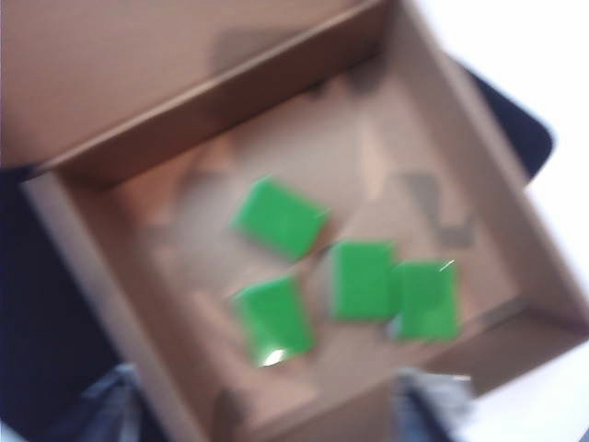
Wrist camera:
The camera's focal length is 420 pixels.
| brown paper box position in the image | x=84, y=239 |
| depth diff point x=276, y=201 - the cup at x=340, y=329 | Not found |
